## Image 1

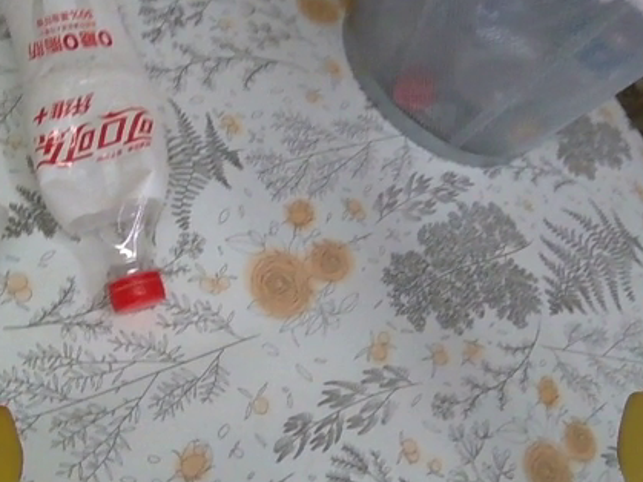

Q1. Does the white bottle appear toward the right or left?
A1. Left.

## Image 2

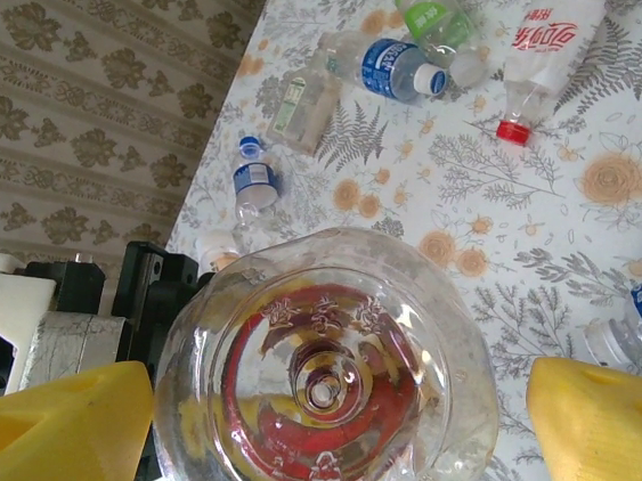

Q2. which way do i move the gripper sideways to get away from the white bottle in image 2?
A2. Left.

